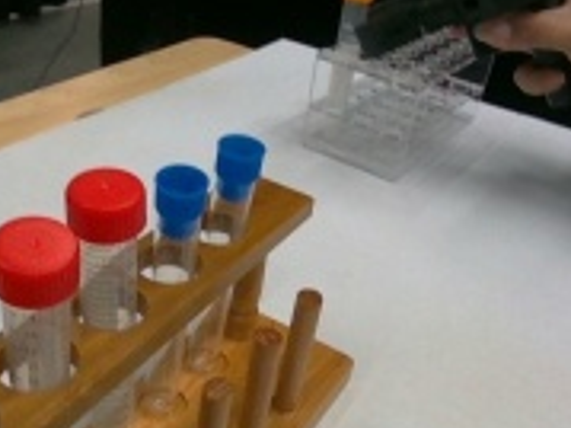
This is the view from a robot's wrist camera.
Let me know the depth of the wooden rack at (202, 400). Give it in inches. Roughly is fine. Approximately 8 in.
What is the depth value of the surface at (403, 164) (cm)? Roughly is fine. Close to 51 cm.
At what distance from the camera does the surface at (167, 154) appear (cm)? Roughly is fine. Around 48 cm.
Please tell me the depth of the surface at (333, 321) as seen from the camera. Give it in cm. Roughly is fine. The depth is 35 cm.
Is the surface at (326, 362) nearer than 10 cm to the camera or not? no
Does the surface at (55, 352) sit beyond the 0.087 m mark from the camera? yes
